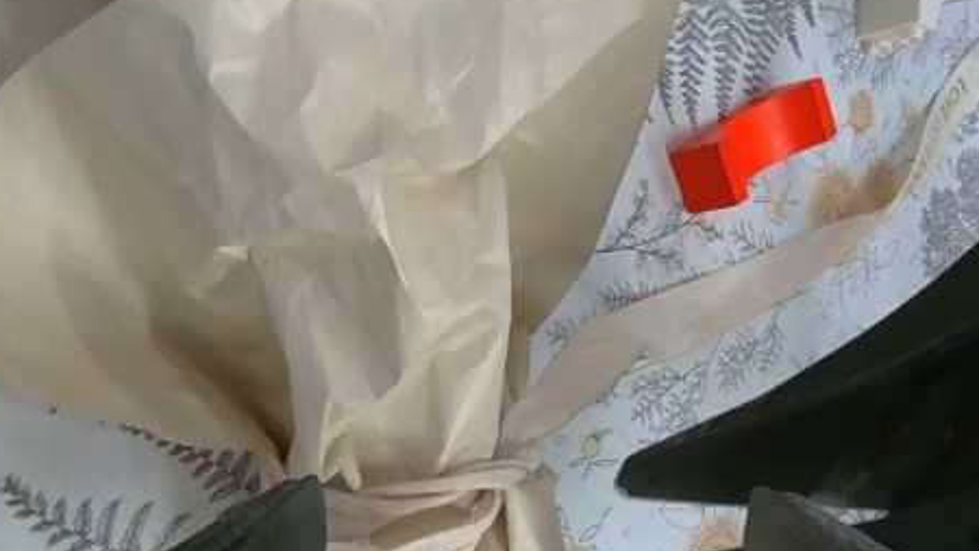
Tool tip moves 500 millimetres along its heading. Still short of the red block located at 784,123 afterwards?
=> no
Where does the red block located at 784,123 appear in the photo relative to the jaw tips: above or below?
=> above
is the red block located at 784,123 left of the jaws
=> no
